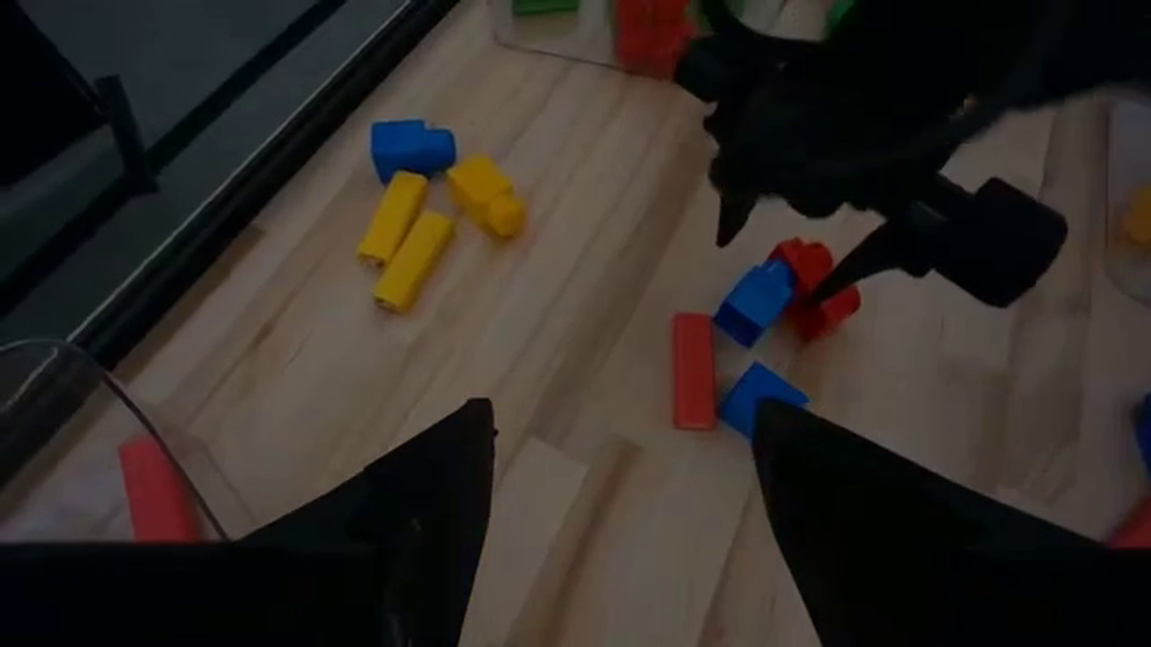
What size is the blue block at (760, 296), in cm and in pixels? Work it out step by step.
True span ≈ 6.1 cm
Edges: (728, 335), (787, 265)
Span in pixels = √((787 − 728)² + (335 − 265)²) = 92 px
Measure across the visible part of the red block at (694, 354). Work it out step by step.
True span ≈ 7.7 cm
Edges: (694, 313), (694, 428)
Span in pixels = 428 − 313 = 115 px
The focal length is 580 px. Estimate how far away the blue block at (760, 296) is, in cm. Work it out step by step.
Depth = focal length × true span ÷ span in pixels = 580 × 6.1 ÷ 92 = 38.5 cm
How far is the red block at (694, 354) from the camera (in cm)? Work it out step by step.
Depth = focal length × true span ÷ span in pixels = 580 × 7.7 ÷ 115 = 38.8 cm
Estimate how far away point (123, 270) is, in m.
1.338
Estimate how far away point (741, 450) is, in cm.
36.1
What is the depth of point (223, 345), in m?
0.373
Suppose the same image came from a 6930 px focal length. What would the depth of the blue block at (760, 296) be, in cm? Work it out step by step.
Depth = focal length × true span ÷ span in pixels = 6930 × 6.1 ÷ 92 = 459.5 cm
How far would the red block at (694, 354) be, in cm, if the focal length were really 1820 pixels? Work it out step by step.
Depth = focal length × true span ÷ span in pixels = 1820 × 7.7 ÷ 115 = 121.9 cm
